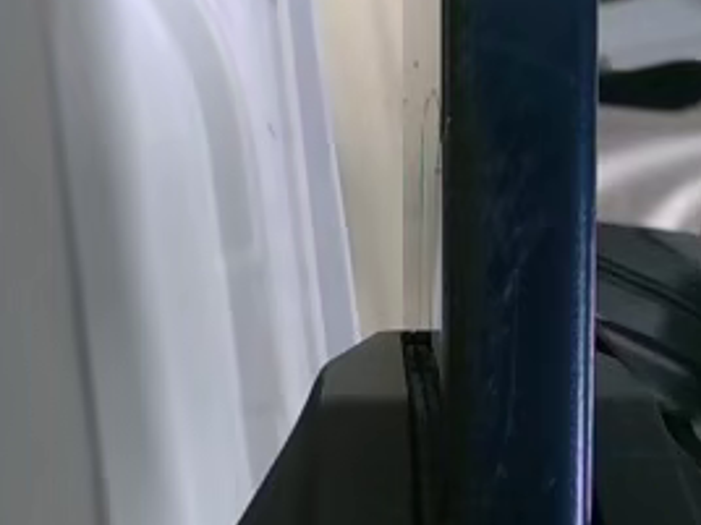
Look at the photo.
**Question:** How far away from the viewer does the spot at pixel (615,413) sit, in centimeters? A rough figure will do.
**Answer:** Approx. 8 centimeters.

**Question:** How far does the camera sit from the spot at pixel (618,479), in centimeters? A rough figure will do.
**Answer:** Approx. 7 centimeters.

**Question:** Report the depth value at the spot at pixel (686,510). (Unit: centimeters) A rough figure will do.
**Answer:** Approx. 7 centimeters.

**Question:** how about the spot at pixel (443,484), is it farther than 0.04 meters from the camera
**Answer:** Yes.

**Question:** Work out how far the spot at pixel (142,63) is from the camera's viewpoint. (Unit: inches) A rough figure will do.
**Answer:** Approx. 7 inches.

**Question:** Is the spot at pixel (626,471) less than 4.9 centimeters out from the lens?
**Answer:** No.

